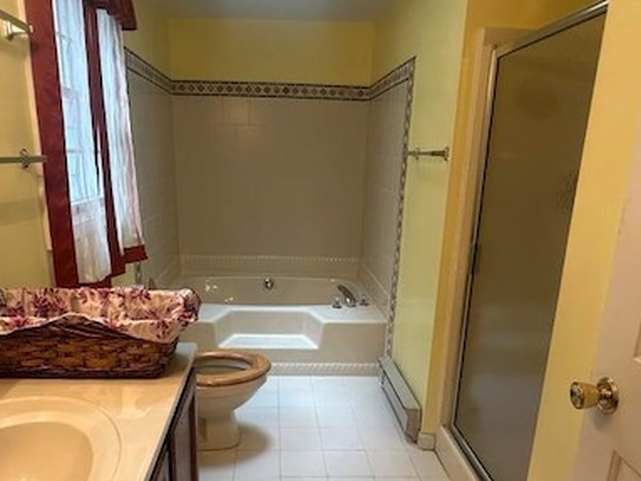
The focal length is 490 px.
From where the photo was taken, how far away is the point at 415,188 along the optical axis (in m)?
2.57

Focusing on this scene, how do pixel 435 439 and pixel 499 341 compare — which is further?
pixel 435 439

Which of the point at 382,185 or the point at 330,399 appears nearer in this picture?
the point at 330,399

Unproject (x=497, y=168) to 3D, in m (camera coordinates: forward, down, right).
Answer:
(1.94, -0.26, 0.67)

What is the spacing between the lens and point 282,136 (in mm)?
3838

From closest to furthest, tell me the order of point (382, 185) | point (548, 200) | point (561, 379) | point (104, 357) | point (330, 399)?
point (104, 357) → point (561, 379) → point (548, 200) → point (330, 399) → point (382, 185)

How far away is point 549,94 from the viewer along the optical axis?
5.32 feet

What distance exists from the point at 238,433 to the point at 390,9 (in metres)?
2.70

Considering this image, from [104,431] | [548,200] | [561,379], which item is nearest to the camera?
[104,431]

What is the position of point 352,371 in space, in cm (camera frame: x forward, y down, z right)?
(303, 84, 20)

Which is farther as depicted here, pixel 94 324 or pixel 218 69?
pixel 218 69

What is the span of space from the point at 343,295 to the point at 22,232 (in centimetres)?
239

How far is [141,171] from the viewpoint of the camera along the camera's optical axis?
2.89 meters

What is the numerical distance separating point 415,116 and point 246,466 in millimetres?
1905

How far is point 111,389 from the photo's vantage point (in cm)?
102

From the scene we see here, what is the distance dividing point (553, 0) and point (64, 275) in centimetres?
203

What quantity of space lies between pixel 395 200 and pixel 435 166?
0.69 meters

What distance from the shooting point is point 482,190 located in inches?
80.9

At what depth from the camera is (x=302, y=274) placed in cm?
400

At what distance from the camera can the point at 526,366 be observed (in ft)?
5.33

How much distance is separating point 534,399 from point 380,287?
68.7 inches

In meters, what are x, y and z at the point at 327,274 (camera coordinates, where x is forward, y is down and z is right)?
(4.02, 0.29, 0.05)

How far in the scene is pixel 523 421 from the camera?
1.63 meters
